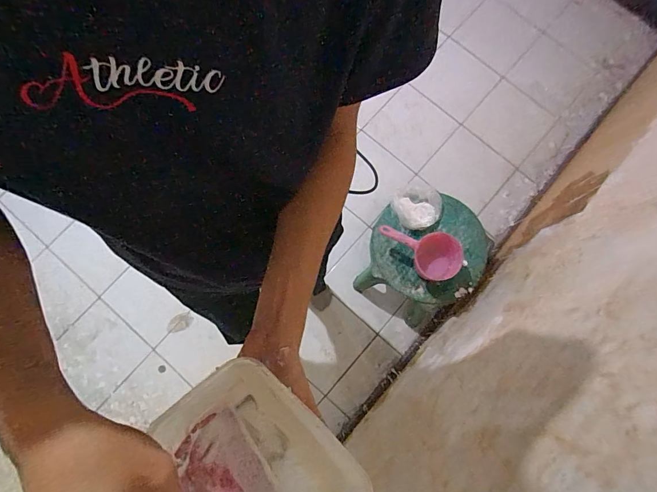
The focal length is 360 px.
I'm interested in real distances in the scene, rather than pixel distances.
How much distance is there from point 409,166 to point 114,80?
1.400 metres

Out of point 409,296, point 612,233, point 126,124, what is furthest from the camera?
point 409,296

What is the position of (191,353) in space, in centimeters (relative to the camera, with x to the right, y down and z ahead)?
(-51.0, 41.0, 138.4)

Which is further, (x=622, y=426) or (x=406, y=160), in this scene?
(x=406, y=160)

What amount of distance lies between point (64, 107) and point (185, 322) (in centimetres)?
114.6

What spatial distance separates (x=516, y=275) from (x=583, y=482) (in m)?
0.710

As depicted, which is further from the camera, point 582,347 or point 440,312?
point 440,312

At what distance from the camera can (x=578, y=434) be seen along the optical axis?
357 mm

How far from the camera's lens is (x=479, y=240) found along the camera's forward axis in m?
1.147

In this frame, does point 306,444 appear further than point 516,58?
No

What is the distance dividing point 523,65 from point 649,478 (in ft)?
6.115

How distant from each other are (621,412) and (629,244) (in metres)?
0.363

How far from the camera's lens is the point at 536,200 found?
140.4cm

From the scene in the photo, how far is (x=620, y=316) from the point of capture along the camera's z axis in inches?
17.47

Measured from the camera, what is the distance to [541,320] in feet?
2.018

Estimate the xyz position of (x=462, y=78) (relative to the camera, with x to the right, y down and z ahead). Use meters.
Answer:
(0.607, -0.750, 1.640)

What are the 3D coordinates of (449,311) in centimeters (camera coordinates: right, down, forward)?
(39.9, 21.7, 116.3)

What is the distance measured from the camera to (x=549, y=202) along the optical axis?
4.088 feet

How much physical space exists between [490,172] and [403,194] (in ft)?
1.739

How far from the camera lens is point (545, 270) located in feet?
2.578

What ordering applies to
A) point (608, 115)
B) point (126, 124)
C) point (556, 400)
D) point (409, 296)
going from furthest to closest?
point (608, 115) → point (409, 296) → point (556, 400) → point (126, 124)

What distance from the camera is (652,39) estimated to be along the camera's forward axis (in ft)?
4.724

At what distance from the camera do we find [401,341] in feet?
4.383
